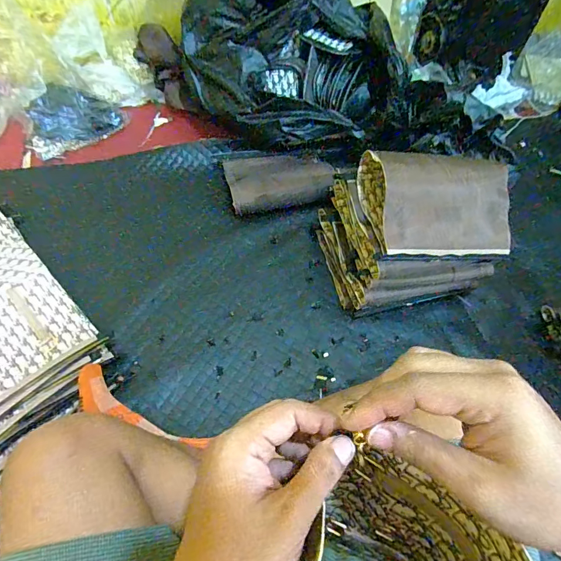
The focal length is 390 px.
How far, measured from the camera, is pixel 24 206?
820mm

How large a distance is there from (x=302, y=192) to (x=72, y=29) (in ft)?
2.515

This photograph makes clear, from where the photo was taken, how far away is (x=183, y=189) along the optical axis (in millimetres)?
922

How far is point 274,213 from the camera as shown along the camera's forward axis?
2.907 ft

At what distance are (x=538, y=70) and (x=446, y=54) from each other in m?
0.462

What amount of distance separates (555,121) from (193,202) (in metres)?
1.146

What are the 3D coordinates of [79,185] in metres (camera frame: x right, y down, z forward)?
(-0.460, -0.217, 0.893)

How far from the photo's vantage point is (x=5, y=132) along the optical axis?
100.3cm

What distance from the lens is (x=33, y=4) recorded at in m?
0.997

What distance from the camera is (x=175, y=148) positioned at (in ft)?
3.265

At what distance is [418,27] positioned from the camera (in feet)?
4.477

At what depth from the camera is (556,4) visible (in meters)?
1.460

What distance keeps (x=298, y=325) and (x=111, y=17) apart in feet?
3.313

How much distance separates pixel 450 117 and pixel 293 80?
372 mm

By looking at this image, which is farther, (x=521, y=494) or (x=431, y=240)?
(x=431, y=240)

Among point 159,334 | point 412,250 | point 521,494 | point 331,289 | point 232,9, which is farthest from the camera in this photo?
point 232,9

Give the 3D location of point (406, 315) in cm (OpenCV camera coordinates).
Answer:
(23.2, 6.5, 72.3)

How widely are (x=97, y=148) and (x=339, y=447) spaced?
1048 millimetres

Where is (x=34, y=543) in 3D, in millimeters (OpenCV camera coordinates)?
(-226, 242, 352)

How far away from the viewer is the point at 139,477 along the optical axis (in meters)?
0.414

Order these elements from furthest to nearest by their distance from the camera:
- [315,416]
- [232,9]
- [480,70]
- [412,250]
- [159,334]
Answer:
[480,70]
[232,9]
[159,334]
[412,250]
[315,416]

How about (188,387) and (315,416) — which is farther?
(188,387)

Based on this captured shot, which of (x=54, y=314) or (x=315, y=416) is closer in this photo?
(x=315, y=416)
